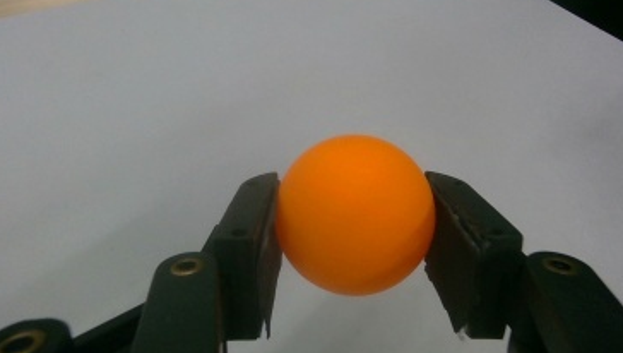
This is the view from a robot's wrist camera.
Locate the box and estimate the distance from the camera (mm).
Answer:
I don't see the box anywhere in the frame.
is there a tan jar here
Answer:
No.
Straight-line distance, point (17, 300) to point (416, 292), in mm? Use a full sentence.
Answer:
Point (17, 300) and point (416, 292) sit about 182 millimeters from each other.
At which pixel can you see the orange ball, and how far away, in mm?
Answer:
(355, 215), 69 millimeters
